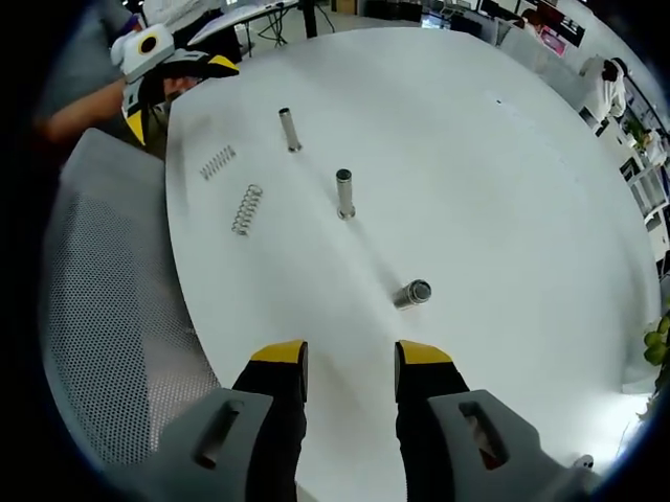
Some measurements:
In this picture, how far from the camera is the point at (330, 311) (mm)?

Approx. 179 millimetres.

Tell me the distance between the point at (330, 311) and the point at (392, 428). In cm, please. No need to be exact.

Approx. 12 centimetres.

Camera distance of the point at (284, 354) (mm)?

Approx. 90 millimetres.

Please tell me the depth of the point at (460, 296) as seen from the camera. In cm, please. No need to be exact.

Approx. 18 centimetres.

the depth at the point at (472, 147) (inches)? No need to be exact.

Approx. 9 inches.

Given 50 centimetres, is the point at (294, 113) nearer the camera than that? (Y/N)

Y.

